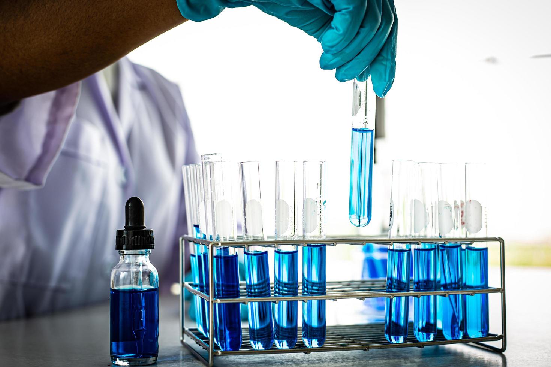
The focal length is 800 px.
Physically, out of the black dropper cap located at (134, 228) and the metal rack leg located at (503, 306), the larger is the metal rack leg.
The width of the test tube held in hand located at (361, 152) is 2cm.
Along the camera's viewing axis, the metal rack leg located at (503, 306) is 64cm out.
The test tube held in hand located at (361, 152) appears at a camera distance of 60cm.
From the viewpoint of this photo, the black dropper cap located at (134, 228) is 59cm away.
